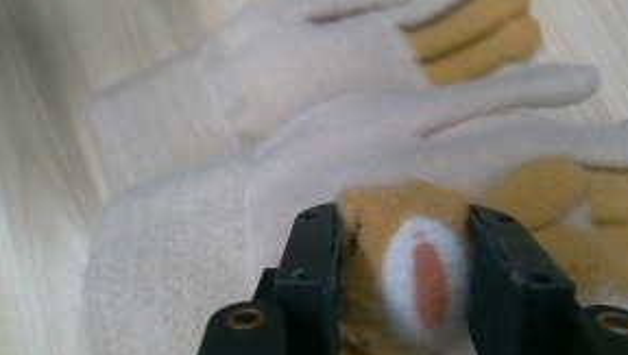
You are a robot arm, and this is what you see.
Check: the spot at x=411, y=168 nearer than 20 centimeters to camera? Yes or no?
yes
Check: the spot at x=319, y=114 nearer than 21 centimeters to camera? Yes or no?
yes
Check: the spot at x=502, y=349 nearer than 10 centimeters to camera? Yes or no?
yes
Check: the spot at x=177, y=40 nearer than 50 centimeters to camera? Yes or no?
yes
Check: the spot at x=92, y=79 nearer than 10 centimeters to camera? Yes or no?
no
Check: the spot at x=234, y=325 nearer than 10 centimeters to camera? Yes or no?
yes
